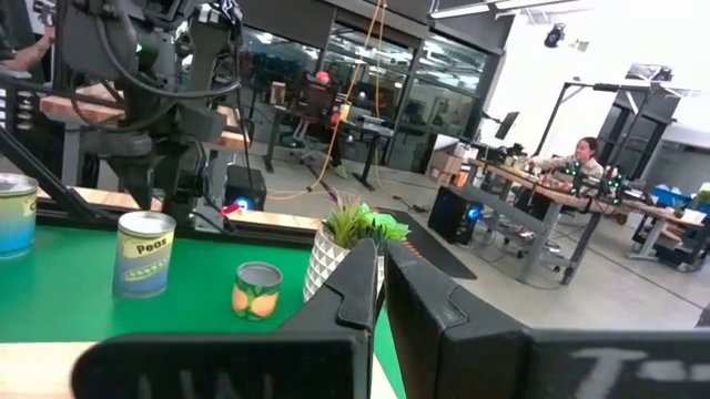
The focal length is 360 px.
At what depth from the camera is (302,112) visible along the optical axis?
427.5 cm

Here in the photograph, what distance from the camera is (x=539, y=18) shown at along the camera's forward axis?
5.024 metres

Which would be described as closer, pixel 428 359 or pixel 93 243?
pixel 428 359

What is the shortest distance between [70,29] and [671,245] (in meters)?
6.114

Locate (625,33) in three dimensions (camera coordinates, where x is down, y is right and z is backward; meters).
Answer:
(-2.020, 3.375, -4.410)

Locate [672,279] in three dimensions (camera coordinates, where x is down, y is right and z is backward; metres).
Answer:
(1.020, 3.928, -4.370)

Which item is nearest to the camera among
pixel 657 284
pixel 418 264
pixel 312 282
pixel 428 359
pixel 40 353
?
pixel 428 359

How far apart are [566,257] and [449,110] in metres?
2.763

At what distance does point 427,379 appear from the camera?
0.067 metres

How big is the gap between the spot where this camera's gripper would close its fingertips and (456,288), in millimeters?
37

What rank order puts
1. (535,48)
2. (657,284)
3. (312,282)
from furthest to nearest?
(535,48) > (657,284) > (312,282)

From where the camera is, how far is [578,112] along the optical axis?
156.75 inches

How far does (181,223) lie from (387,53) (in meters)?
4.502

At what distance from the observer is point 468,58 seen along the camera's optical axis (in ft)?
17.213

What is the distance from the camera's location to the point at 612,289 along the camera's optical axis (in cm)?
348.8

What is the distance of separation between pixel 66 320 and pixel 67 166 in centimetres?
138.9

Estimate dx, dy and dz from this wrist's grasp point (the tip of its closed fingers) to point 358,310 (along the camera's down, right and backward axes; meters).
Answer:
(0.002, -0.009, 0.045)

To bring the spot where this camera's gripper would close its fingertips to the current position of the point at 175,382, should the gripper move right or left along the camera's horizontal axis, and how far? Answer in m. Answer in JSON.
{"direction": "left", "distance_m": 0.029}

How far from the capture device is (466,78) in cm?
532.5

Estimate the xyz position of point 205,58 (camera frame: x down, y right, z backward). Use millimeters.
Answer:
(-222, -235, -574)

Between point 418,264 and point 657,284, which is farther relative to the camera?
point 657,284

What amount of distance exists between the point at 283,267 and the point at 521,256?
351.1 cm

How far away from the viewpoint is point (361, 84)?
4.658m

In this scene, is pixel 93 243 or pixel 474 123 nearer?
pixel 93 243

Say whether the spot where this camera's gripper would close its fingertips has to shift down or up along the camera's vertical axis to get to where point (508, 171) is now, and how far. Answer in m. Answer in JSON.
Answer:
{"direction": "up", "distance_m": 0.250}

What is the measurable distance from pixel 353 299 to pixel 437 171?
18.217 feet

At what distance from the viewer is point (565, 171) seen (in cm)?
317.5
